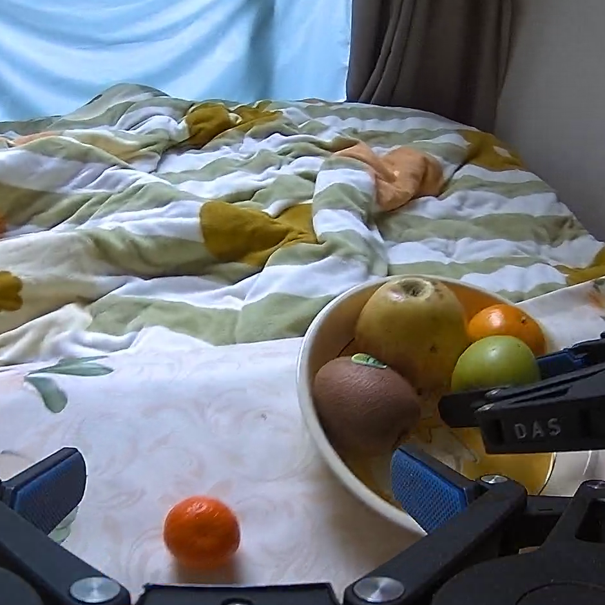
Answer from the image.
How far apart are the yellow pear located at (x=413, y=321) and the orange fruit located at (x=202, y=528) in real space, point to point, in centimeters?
16.1 centimeters or so.

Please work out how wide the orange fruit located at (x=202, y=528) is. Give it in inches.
Somewhere near 1.4 inches.

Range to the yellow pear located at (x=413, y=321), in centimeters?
26.2 centimeters.

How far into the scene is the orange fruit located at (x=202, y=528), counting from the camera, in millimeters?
212 millimeters, roughly.

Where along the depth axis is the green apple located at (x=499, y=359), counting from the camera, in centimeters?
That's 22.4 centimeters.

